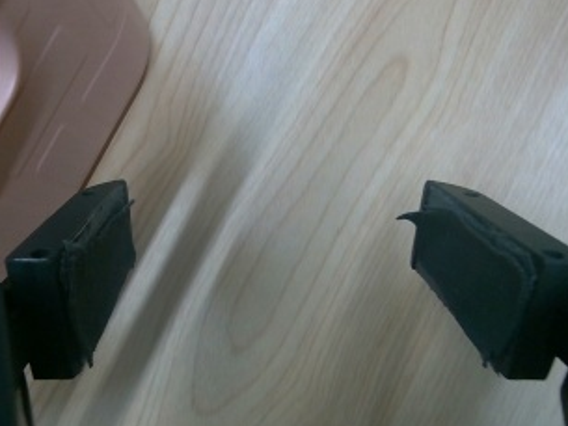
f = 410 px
less depth (the spot at pixel column 254, row 332 vs the spot at pixel column 520, row 304):
the spot at pixel column 520, row 304
less depth (the spot at pixel column 401, row 93 vs the spot at pixel column 82, row 292):
the spot at pixel column 82, row 292
less depth (the spot at pixel column 479, row 359 vs the spot at pixel column 516, row 285):
the spot at pixel column 516, row 285
viewer distance to the spot at pixel column 431, row 54:
13.0 centimetres
